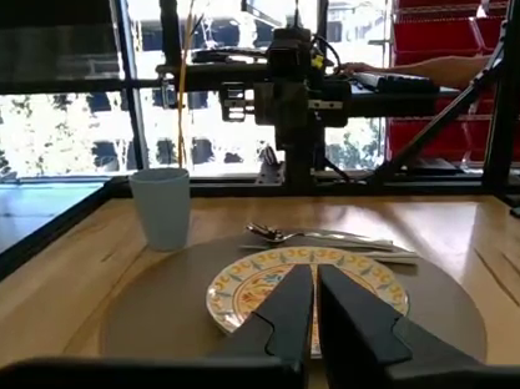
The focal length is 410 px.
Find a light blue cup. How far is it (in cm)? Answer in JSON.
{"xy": [158, 185], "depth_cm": 52.4}
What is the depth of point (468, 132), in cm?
327.0
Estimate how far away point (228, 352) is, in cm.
6.1
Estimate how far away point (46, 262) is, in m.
0.533
